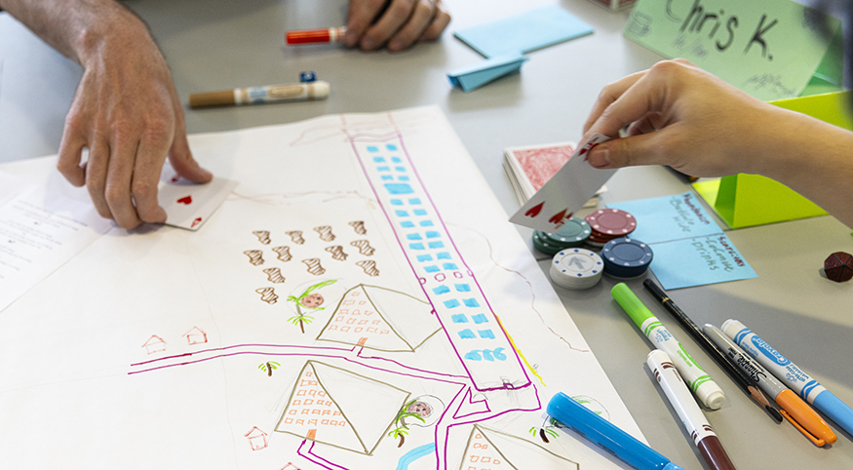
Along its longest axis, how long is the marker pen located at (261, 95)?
Around 14.2 centimeters long.
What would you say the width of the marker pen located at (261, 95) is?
1.5 centimeters wide.
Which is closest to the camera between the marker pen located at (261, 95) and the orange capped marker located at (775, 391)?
That's the orange capped marker.
